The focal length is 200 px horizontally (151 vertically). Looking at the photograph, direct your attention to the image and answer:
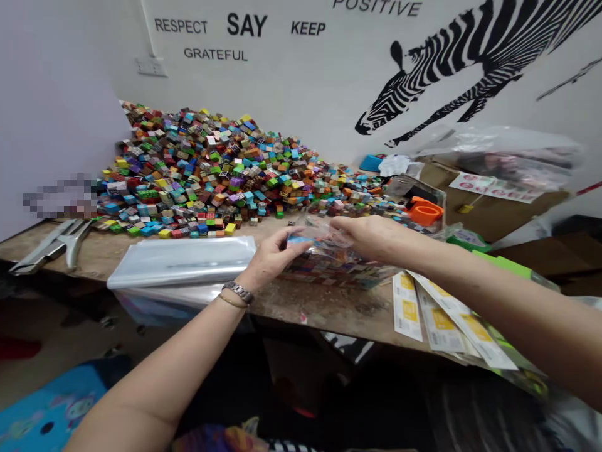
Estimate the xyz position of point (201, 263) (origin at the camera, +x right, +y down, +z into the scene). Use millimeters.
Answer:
(-213, 107, 392)

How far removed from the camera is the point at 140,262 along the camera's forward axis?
13.59 inches

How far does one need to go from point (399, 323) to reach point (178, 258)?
46.1 cm

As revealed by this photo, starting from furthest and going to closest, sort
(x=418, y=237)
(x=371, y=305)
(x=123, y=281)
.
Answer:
(x=371, y=305)
(x=123, y=281)
(x=418, y=237)

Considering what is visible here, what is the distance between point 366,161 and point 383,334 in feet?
3.940

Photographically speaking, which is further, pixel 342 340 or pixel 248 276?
pixel 342 340

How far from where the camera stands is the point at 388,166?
3.949 feet

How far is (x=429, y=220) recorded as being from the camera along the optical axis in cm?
78.6

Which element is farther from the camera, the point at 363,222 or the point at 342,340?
the point at 342,340

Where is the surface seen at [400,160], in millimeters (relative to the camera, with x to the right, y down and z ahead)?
(528, -469, 1182)

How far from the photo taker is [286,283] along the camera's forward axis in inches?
16.15

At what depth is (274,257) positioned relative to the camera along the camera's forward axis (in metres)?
0.289

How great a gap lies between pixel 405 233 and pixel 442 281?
0.222ft

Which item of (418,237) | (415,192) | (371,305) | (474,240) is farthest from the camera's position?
(415,192)

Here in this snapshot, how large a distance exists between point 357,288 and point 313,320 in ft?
0.454

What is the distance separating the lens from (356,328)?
1.202 ft

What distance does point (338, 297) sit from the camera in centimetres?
41.8

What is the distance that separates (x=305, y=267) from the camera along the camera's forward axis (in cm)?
36.8

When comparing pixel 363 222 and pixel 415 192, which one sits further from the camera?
pixel 415 192

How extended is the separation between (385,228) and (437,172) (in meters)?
1.044

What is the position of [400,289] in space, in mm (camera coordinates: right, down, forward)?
(212, 185, 479)

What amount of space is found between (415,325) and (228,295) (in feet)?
1.176

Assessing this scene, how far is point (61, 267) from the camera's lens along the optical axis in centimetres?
31.8
